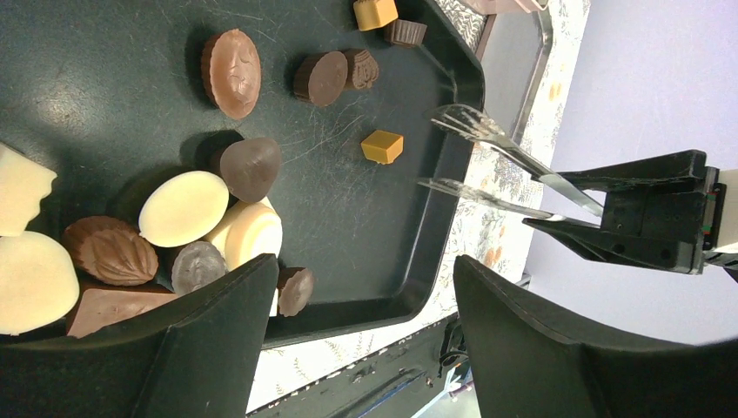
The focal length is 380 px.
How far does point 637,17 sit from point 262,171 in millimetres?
818

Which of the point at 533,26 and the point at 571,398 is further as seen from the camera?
the point at 533,26

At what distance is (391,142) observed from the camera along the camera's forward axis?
10.30 inches

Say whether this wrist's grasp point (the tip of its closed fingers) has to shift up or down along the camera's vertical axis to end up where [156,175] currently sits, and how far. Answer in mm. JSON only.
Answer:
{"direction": "up", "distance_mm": 35}

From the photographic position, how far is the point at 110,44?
140 millimetres

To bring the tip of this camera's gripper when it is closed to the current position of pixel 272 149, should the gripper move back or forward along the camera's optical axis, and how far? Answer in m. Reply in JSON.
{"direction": "forward", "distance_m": 0.037}

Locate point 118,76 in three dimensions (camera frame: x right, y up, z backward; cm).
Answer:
(-9.8, 5.3, -14.4)

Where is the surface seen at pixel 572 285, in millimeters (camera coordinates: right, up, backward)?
(413, -148, -762)

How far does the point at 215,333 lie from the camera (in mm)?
90

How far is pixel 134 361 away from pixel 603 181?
35.4 centimetres

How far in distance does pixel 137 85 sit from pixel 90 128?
0.03 m

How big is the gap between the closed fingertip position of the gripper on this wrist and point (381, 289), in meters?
0.19

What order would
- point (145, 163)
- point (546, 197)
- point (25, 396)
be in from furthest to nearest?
point (546, 197)
point (145, 163)
point (25, 396)

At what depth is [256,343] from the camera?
0.12 meters

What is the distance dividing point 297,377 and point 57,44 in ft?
0.78

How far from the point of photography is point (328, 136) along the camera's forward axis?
0.24 metres

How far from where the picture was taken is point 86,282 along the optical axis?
141 millimetres

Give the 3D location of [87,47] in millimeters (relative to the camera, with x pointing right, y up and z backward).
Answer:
(-103, 60, -135)

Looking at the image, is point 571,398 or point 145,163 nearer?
point 571,398

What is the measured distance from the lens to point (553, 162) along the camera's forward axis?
773 mm

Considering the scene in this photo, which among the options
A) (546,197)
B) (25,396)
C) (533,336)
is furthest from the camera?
(546,197)

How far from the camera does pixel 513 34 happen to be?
1.409 ft

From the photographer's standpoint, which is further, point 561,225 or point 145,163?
point 561,225

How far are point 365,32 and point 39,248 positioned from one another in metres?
0.21

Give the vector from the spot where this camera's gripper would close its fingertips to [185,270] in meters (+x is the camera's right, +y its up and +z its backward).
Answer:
(-0.080, -0.007, -0.017)

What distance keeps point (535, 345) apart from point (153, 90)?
16.7 cm

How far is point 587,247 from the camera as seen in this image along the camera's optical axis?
341mm
